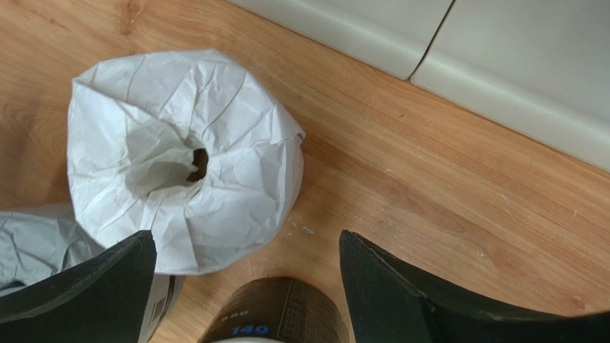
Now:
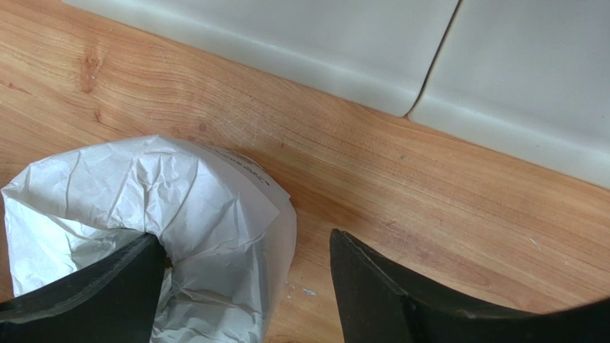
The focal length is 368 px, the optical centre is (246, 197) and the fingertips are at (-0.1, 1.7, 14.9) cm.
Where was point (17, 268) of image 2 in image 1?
[74, 152]
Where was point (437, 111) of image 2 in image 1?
[436, 74]
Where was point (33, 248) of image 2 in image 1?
[91, 132]
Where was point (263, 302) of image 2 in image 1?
[285, 193]
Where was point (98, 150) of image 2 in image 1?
[161, 56]
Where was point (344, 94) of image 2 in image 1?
[358, 55]
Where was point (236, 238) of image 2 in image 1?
[269, 138]
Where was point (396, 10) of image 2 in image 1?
out of view
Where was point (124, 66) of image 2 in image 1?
[163, 14]
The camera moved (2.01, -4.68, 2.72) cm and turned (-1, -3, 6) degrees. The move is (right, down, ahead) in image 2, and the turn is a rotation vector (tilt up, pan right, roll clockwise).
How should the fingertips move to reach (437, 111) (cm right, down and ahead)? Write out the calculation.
In image 1: (436, 74)
Lens distortion: small
Without the rotation = (436, 74) rotated by (1, 3, -6) degrees = (448, 42)
Parallax in y = 42 - 111 = -69 px
Pixels from centre = 42 - 197 = -155 px
Depth = (focal length * move down - pixels from centre * move ahead) / parallax = (368 * (-4.68) - (-155) * 2.72) / (-69) = (-1722.24 - (-421.6)) / (-69) = -1300.64 / (-69) = 18.8 cm
Right of the camera = (x - centre x) * depth / focal length = (437 - 246) * 18.8 / 368 = 9.8 cm
Down from the camera = (y - centre y) * depth / focal length = (111 - 197) * 18.8 / 368 = -4.4 cm
From the fingertips = (right, down, depth) - fingertips = (9.8, -4.4, 18.8) - (-0.1, 1.7, 14.9) = (9.9, -6.1, 3.9) cm
Is that point where the fingertips would close? no
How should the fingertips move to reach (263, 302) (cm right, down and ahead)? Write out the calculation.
In image 1: (285, 193)
Lens distortion: small
Without the rotation = (285, 193) rotated by (1, 3, -6) degrees = (304, 181)
Parallax in y = 181 - 302 = -121 px
Pixels from centre = 181 - 197 = -16 px
Depth = (focal length * move down - pixels from centre * move ahead) / parallax = (368 * (-4.68) - (-16) * 2.72) / (-121) = (-1722.24 - (-43.52)) / (-121) = -1678.72 / (-121) = 13.9 cm
Right of the camera = (x - centre x) * depth / focal length = (263 - 246) * 13.9 / 368 = 0.6 cm
Down from the camera = (y - centre y) * depth / focal length = (302 - 197) * 13.9 / 368 = 4.0 cm
From the fingertips = (right, down, depth) - fingertips = (0.6, 4.0, 13.9) - (-0.1, 1.7, 14.9) = (0.7, 2.3, -1.0) cm
Is that point where the fingertips would close? yes
